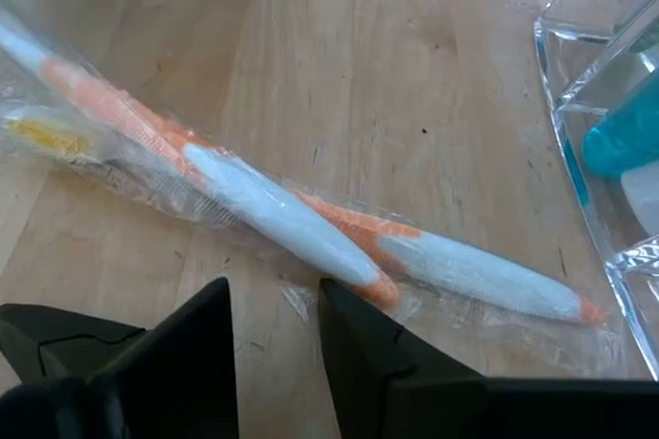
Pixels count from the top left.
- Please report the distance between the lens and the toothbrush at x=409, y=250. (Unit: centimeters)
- From where the picture was taken, the toothbrush at x=409, y=250 is about 10.9 centimeters away.
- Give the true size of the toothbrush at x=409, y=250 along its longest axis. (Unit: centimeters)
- The actual length of the toothbrush at x=409, y=250 is close to 7.9 centimeters.
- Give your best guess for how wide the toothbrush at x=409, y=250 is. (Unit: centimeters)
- To grasp the toothbrush at x=409, y=250, the gripper must open about 1.3 centimeters.
